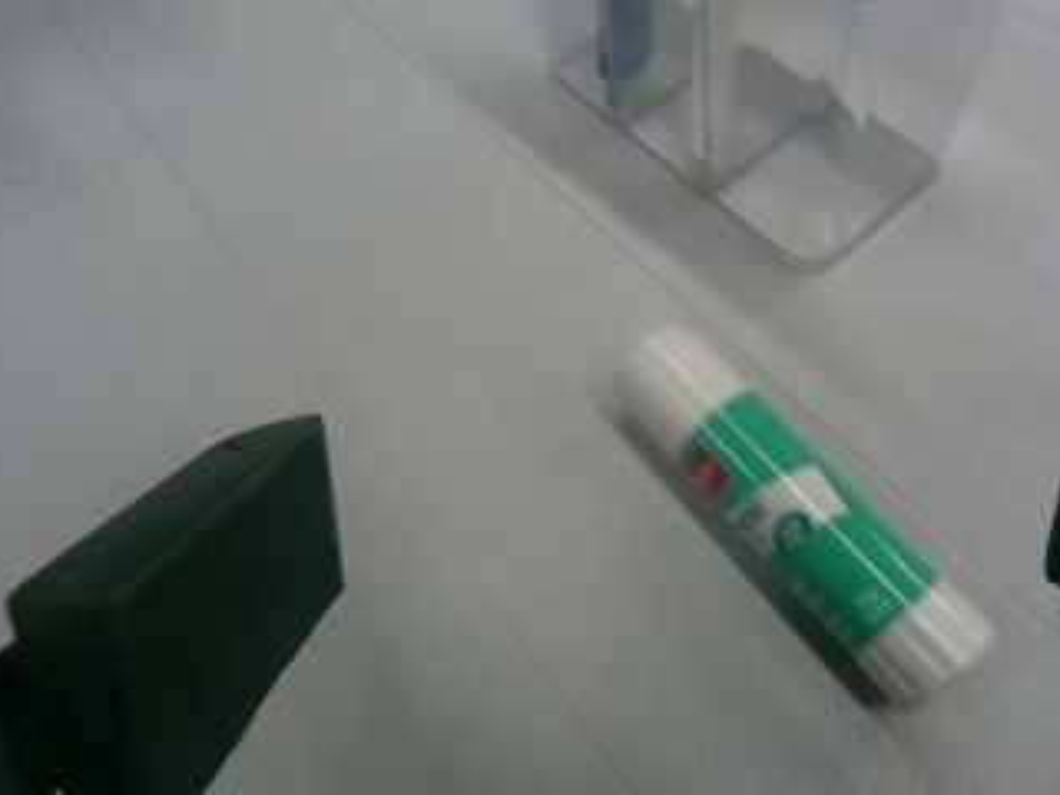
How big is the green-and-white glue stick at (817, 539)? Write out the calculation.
Actual span ≈ 9.5 cm
Endpoints: (632, 354), (953, 675)
Span in pixels = √((953 − 632)² + (675 − 354)²) = 454 px
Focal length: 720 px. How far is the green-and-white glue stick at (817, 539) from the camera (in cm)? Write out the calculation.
Depth = focal length × actual span / span in pixels = 720 × 9.5 / 454 = 15.1 cm
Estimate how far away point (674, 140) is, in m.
0.23
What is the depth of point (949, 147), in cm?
21.9
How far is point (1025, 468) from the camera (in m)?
0.17
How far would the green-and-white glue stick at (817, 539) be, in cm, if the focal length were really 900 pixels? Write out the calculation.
Depth = focal length × actual span / span in pixels = 900 × 9.5 / 454 = 18.8 cm
